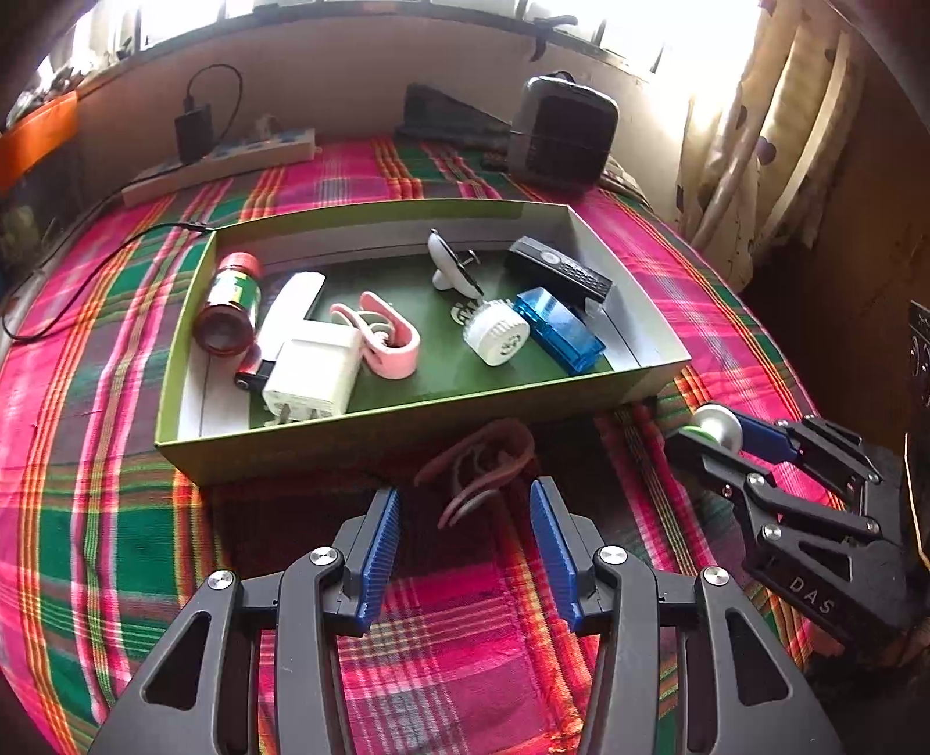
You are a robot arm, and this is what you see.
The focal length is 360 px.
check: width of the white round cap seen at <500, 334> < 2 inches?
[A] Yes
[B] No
A
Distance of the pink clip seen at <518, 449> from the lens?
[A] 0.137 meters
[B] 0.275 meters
A
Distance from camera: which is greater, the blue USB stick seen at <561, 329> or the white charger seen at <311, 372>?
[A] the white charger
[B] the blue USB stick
B
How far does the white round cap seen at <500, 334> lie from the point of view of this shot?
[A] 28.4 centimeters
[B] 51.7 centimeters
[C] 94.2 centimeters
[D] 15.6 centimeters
D
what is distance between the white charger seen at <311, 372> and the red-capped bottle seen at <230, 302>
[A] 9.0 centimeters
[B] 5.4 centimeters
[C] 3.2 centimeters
B
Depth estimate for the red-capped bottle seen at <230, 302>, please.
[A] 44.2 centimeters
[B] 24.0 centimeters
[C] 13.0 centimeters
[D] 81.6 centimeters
C
